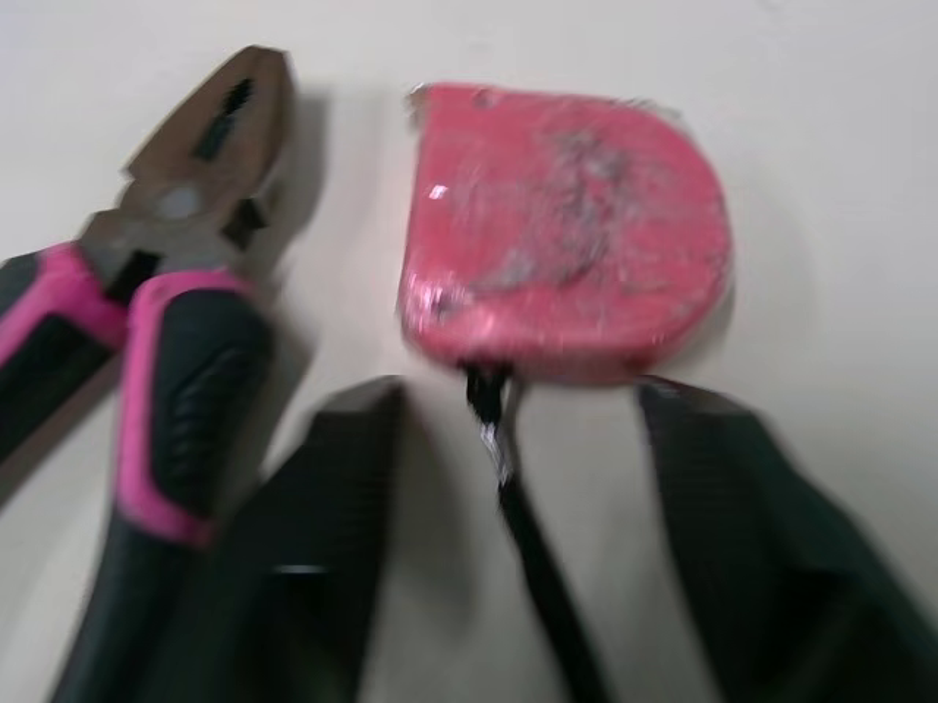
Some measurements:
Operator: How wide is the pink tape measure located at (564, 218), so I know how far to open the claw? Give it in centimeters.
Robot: ~5.8 centimeters
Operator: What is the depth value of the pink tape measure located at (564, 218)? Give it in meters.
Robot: ~0.104 meters
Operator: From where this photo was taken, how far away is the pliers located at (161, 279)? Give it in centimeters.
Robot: ~9.1 centimeters
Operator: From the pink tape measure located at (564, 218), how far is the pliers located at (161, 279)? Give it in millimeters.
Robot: ~69 millimeters
